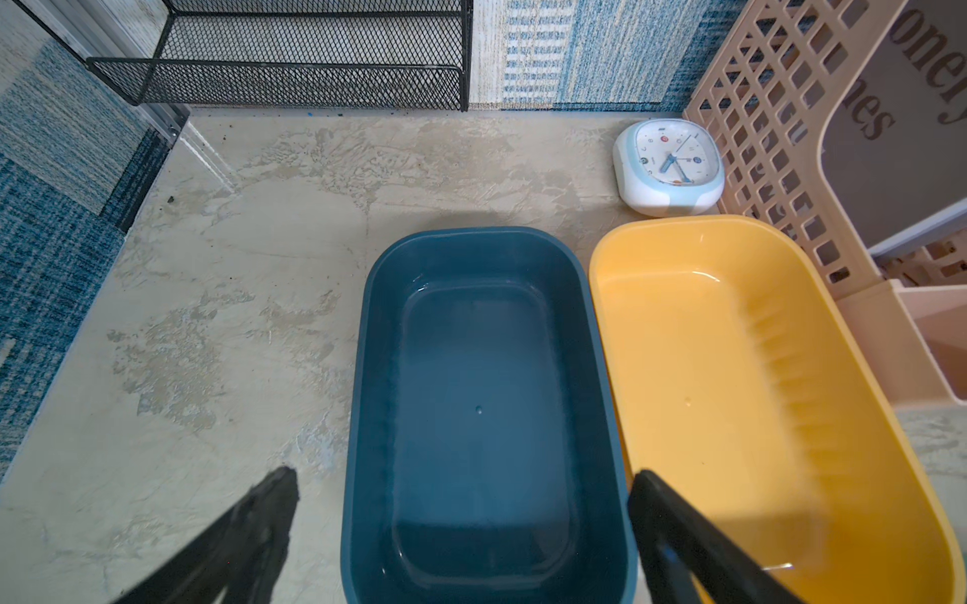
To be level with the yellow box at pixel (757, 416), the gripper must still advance 130 millimeters.
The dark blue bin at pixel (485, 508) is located 176 millimeters from the end effector's fingertips.
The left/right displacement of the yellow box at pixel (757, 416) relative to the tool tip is 221 millimeters right.
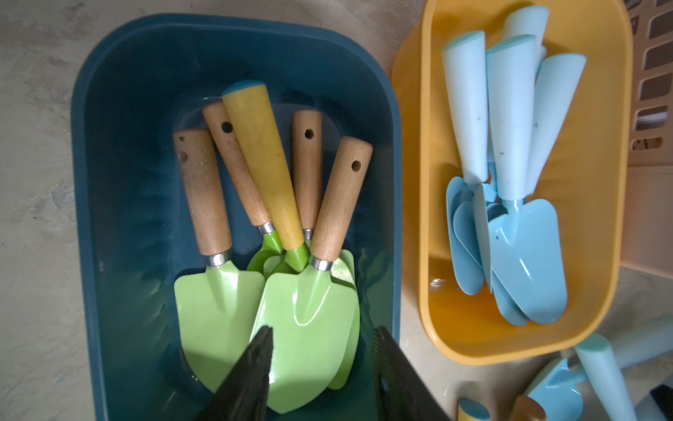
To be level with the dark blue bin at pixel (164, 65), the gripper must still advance 86 millimeters.
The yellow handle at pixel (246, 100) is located 116 millimeters from the end effector's fingertips.
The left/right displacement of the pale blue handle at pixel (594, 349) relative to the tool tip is 243 millimeters right.
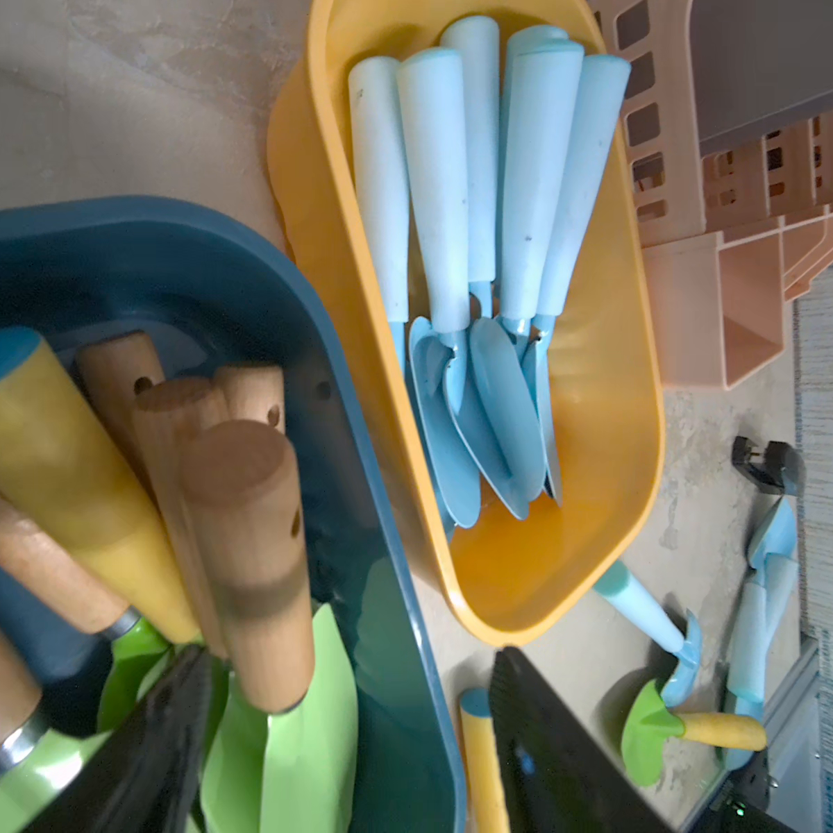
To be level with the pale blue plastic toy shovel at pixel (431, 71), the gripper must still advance 142 millimeters.
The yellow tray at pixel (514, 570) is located 148 millimeters from the end effector's fingertips.
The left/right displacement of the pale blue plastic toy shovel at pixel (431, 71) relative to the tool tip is 27 millimeters right.
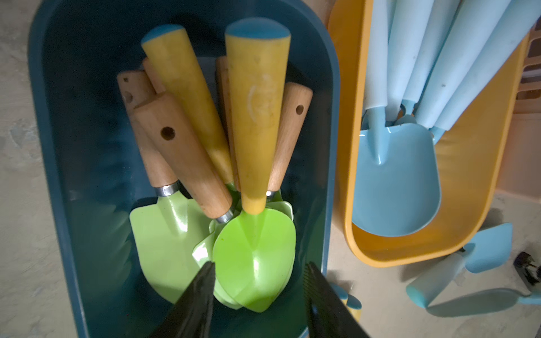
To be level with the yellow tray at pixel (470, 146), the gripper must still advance 115 millimeters.
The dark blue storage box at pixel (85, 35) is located 151 millimeters from the end effector's fingertips.
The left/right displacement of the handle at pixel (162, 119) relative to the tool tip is 49 millimeters left.
